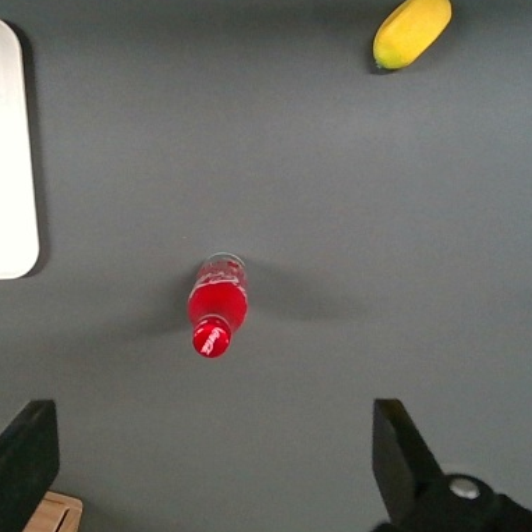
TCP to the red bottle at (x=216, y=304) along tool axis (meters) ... 0.276
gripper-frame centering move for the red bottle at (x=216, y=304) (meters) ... 0.013 to the left and 0.047 down
